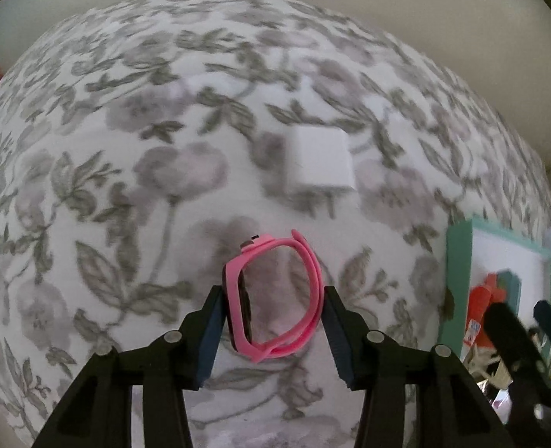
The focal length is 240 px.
Not the pixel distance, the real one: how far is the surface at <448, 119> from the surface at <169, 111>, in millimeters?
Answer: 288 millimetres
Not the pixel distance, the real one: how far is the surface at <310, 163> from the worktop located at <117, 197>, in millimeters?
Answer: 129 millimetres
Not the pixel distance, the real one: how far is the surface at <289, 48> from the surface at <242, 340>, in millimeters?
Answer: 255 millimetres
Not the pixel distance, the real one: how far is the surface at <323, 308> from the surface at <286, 303>, in millimeters?
Answer: 32 millimetres
Which one is less deep in the scene, the surface at <169, 111> or the worktop located at <117, 197>?
Answer: the worktop located at <117, 197>
depth from camera for the surface at <289, 48>
(Unit: millimeters)
Answer: 197 millimetres
Which object, the surface at <323, 308> or the surface at <310, 163>, has more distance to the camera?
Answer: the surface at <310, 163>
